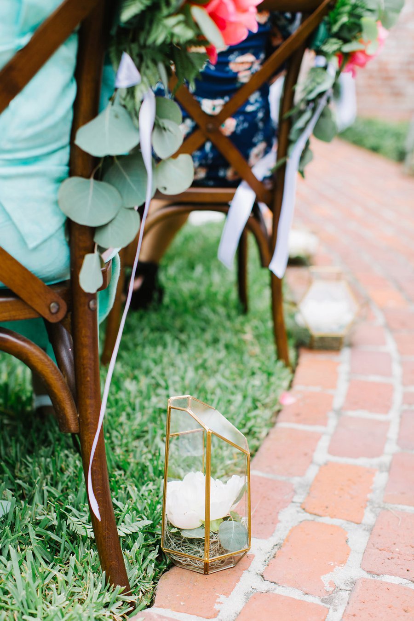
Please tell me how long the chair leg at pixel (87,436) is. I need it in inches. 15.5 inches
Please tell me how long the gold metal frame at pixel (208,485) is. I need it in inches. 9.5 inches
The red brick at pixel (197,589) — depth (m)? 1.259 meters
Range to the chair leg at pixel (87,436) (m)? 1.180 meters
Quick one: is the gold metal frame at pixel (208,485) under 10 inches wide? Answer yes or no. yes
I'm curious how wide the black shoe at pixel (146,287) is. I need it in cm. 8.8 centimeters
